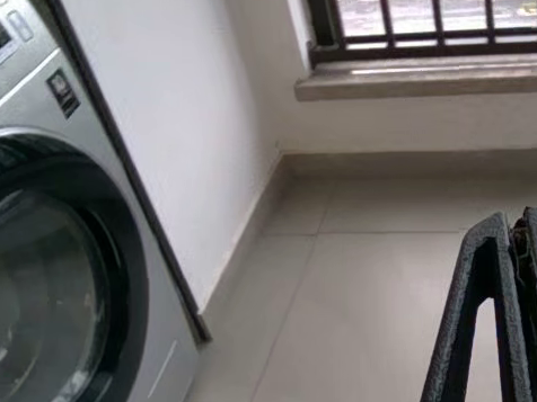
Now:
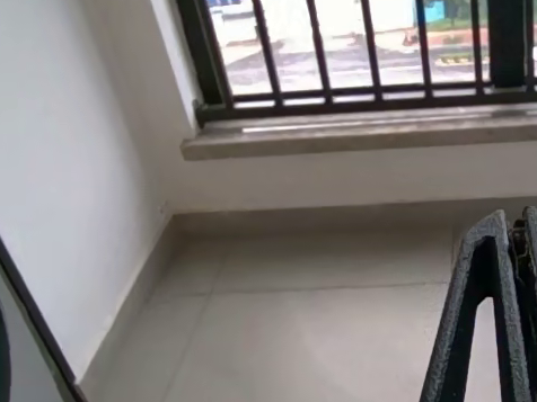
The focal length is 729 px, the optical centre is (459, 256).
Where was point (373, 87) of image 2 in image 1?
[487, 30]
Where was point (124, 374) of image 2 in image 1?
[241, 307]
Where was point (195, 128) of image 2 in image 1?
[308, 69]
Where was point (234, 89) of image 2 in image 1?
[347, 31]
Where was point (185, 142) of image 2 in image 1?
[298, 83]
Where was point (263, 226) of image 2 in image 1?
[370, 169]
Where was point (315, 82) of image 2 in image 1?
[428, 25]
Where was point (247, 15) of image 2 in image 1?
out of view
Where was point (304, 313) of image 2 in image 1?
[411, 256]
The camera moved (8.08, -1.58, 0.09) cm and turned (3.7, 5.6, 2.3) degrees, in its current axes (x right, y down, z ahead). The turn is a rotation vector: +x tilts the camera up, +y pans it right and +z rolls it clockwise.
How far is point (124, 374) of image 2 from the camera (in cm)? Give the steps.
In image 1: (241, 307)
Lens distortion: small
With the camera's turn undone = (241, 307) rotated by (-3.7, -5.6, -2.3) degrees = (162, 368)
Shift in x = 162 − 124 = 38 px
Pixels from centre = 162 − 459 = -297 px
Depth = (focal length × move right − pixels from centre × move ahead) ÷ shift = (729 × 8.08 − (-297) × 0.09) ÷ 38 = (5890.32 − (-26.73)) ÷ 38 = 5917.05 ÷ 38 = 155.7 cm
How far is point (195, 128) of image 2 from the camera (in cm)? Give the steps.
In image 1: (308, 69)
Lens distortion: small
With the camera's turn undone = (308, 69) rotated by (-3.7, -5.6, -2.3) degrees = (228, 122)
Shift in x = 228 − 195 = 33 px
Pixels from centre = 228 − 459 = -231 px
Depth = (focal length × move right − pixels from centre × move ahead) ÷ shift = (729 × 8.08 − (-231) × 0.09) ÷ 33 = (5890.32 − (-20.79)) ÷ 33 = 5911.11 ÷ 33 = 179.1 cm
